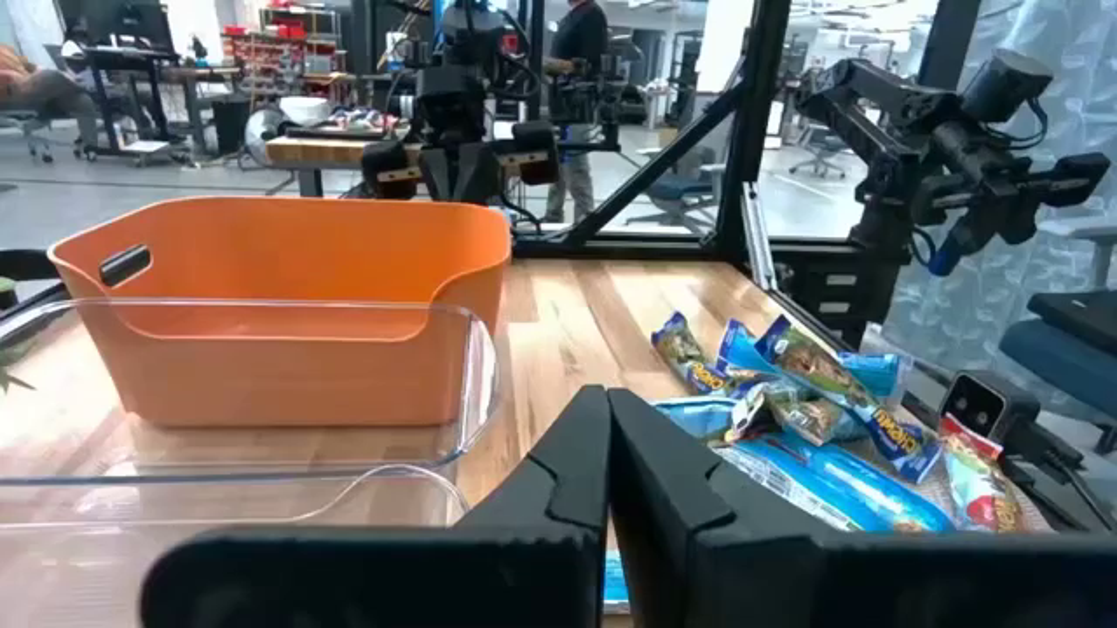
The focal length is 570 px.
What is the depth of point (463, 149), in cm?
52.5
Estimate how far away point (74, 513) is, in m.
0.311
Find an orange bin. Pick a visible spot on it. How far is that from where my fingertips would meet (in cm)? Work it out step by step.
Where the fingertips would meet: at (615, 418), depth ≈ 11.0 cm
Orange bin: at (297, 363), depth ≈ 34.7 cm
Ahead = object depth - fingertip depth = 34.7 - 11.0 = 23.7 cm
Right of the fingertips ≈ -17.4 cm
Down from the fingertips ≈ 0.8 cm
Total distance = √(ahead² + right² + down²) = √(23.7² + (-17.4)² + 0.8²) = 29.4 cm
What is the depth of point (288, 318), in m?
0.487
